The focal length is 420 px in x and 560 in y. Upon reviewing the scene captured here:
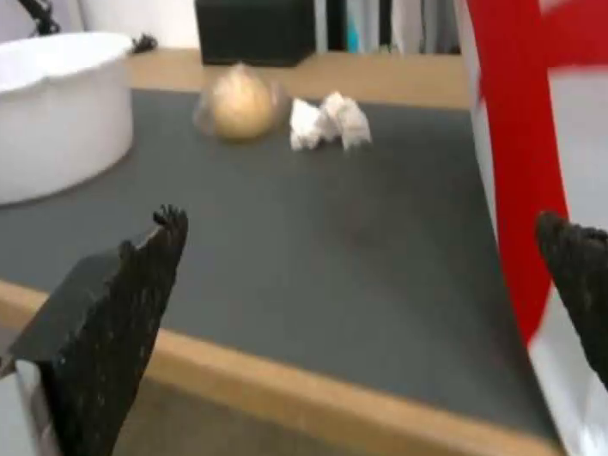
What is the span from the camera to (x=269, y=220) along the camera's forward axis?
394 millimetres

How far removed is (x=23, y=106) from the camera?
39.5 centimetres

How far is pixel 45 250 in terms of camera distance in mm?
389

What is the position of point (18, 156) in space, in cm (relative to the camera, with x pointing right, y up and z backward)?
(-27.6, 5.2, -41.7)

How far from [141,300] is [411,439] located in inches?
6.69

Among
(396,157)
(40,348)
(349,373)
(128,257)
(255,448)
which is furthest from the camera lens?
(255,448)

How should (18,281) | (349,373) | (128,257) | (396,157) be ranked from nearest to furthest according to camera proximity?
(128,257) → (349,373) → (18,281) → (396,157)

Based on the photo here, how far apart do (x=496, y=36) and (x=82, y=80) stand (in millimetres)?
385

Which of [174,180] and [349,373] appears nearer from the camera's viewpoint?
[349,373]

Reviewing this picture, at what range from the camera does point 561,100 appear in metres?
0.163

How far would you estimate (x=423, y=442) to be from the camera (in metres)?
0.220

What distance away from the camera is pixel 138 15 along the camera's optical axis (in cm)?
101.5

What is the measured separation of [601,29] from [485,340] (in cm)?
15.4

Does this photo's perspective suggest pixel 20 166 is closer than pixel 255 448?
Yes

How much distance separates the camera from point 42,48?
55.4 cm

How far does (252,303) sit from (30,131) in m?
0.266

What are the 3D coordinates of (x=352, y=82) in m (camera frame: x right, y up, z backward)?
(0.081, 0.182, -0.688)

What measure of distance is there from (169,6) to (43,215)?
654 millimetres

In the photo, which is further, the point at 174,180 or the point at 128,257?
the point at 174,180

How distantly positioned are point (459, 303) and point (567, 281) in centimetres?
18.5

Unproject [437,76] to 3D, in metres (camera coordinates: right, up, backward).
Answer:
(0.220, 0.187, -0.675)

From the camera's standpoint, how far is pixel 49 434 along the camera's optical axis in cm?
7.5

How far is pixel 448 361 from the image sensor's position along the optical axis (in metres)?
0.248
